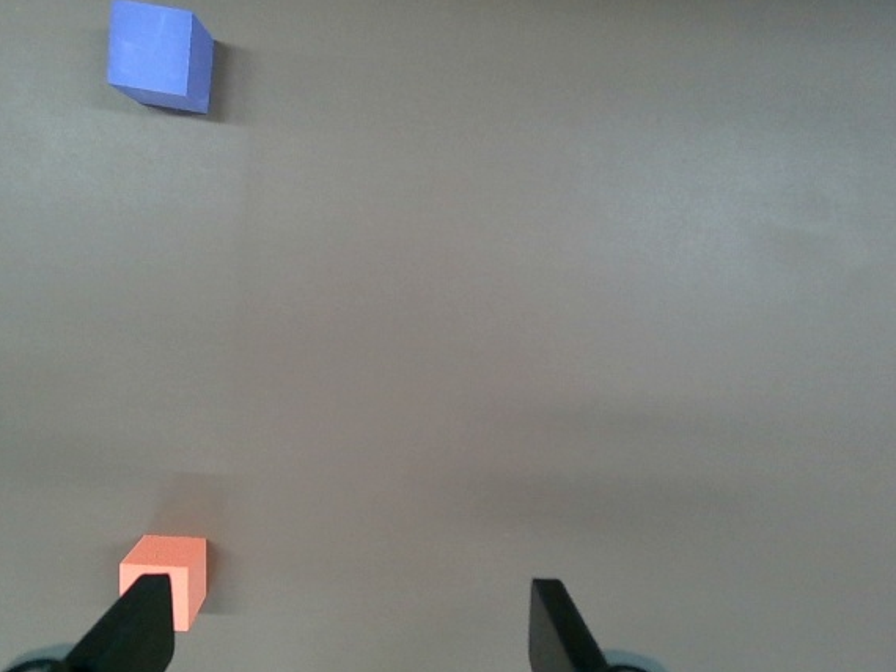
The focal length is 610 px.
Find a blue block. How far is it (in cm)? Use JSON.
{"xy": [161, 46], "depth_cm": 45.4}
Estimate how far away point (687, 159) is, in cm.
54.3
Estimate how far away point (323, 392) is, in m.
0.569
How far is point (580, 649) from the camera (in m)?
0.115
